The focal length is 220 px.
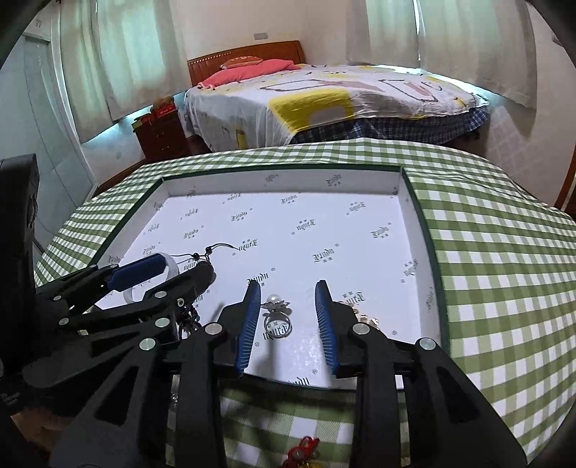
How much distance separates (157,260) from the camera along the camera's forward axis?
0.17 meters

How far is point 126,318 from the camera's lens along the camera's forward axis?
0.08 m

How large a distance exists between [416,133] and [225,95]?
0.69m

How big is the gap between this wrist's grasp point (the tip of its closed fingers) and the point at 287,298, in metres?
0.04

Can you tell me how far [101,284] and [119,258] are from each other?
0.12 metres

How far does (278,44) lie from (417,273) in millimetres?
2844

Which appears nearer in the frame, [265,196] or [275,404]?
[275,404]

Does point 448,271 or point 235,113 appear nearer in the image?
point 448,271

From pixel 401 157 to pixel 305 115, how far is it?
0.783ft

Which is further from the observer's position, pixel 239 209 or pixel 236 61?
pixel 236 61

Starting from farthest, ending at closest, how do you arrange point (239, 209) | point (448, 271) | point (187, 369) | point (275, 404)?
point (239, 209)
point (448, 271)
point (275, 404)
point (187, 369)

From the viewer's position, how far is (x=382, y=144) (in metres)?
0.36

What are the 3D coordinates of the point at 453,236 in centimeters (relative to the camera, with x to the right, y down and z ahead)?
(16.6, 0.4, 17.8)

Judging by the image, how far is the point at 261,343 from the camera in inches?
5.46

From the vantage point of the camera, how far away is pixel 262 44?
1842 mm

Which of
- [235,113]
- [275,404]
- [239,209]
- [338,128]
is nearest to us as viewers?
[275,404]

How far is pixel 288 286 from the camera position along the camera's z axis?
0.17 m

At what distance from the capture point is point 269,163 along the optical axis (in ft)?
1.14

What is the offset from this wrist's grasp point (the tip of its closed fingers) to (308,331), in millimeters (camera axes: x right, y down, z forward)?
(13, 31, 12)

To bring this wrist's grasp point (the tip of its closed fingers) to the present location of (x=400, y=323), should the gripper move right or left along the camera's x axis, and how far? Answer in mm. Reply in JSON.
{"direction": "right", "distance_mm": 78}

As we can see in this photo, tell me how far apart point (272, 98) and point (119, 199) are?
40.0 cm

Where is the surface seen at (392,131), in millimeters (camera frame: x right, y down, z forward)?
(324, -313, 583)

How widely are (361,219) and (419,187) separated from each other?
95 mm

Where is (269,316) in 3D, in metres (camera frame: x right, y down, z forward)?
(-0.014, 0.061, 0.153)

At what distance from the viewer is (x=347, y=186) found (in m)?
0.24

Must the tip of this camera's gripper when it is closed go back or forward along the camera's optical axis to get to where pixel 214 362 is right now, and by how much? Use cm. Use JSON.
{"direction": "back", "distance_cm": 6.7}

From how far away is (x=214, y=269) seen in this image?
192 millimetres
